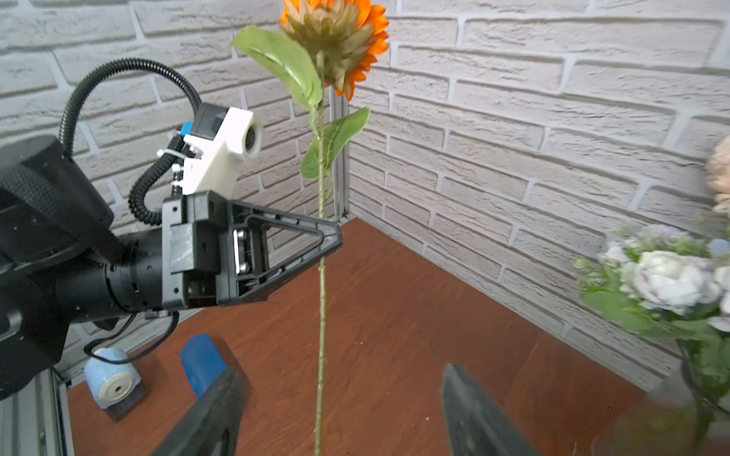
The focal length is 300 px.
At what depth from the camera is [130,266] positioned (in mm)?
192

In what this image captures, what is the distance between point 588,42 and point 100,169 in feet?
2.471

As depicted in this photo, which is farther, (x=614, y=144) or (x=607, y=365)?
(x=607, y=365)

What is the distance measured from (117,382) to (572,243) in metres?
0.763

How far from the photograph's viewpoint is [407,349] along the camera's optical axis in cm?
58.6

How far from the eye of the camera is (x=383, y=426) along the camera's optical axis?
0.485m

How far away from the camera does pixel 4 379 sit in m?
0.178

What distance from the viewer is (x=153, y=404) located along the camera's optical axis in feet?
1.614

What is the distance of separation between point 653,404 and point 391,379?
13.03 inches

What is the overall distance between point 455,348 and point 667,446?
0.890 feet

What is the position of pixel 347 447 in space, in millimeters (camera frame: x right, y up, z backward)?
(-28, -298, -462)

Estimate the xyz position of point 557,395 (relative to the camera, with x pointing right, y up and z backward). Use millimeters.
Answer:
(306, -250, -533)

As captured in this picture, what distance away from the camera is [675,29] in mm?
373

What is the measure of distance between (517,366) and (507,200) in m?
0.278

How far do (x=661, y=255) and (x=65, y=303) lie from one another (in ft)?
1.614

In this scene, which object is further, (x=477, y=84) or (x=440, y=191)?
(x=440, y=191)

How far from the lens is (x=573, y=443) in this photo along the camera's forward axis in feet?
1.582

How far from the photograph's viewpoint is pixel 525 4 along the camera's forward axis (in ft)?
1.479

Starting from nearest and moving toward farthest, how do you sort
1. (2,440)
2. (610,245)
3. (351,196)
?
(610,245)
(2,440)
(351,196)

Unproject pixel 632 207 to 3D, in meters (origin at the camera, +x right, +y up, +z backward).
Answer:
(0.389, 0.031, -0.478)

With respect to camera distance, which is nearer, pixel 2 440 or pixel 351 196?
pixel 2 440

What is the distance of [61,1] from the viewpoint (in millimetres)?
355

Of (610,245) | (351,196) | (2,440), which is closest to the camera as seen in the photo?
(610,245)
